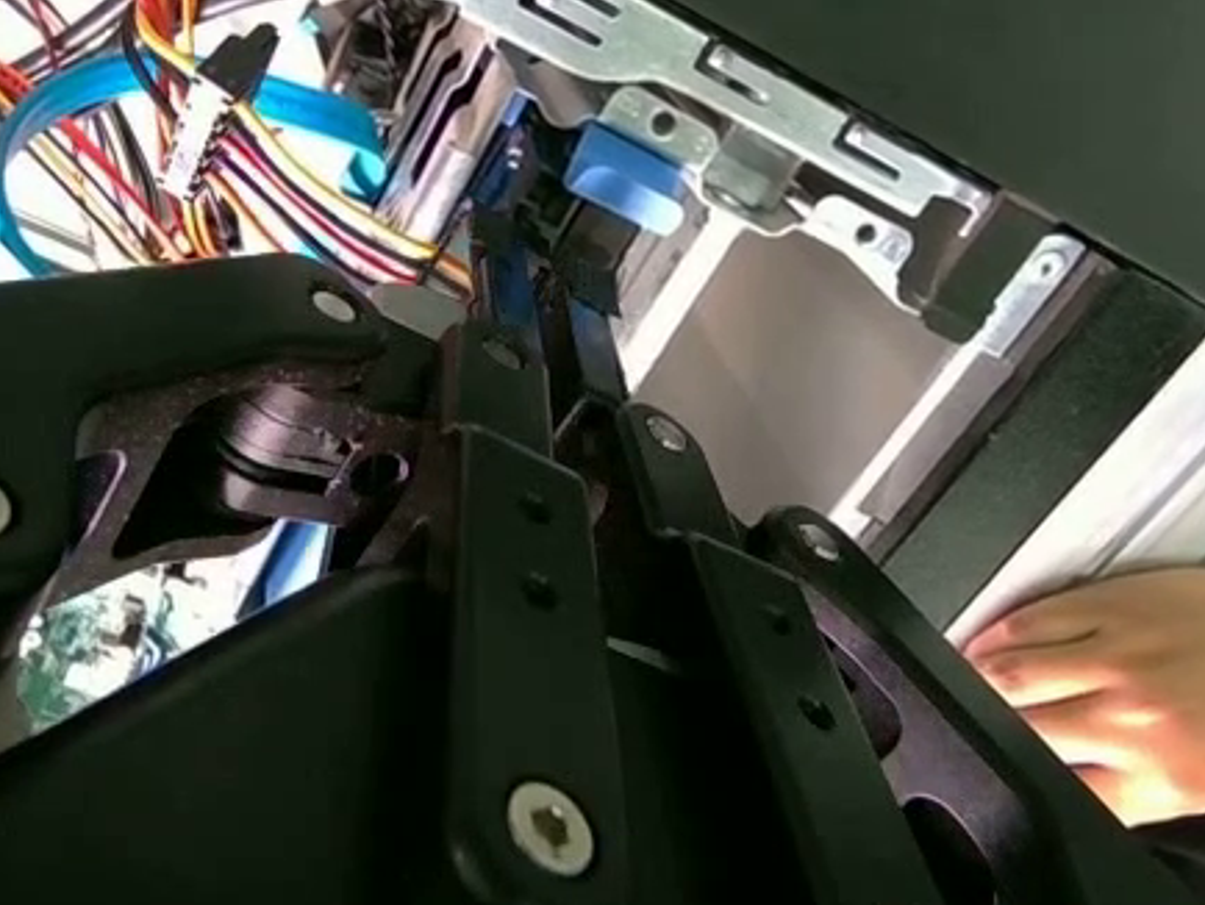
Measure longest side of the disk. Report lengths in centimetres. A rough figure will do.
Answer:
about 2 cm
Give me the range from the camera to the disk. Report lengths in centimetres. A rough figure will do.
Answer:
about 16 cm
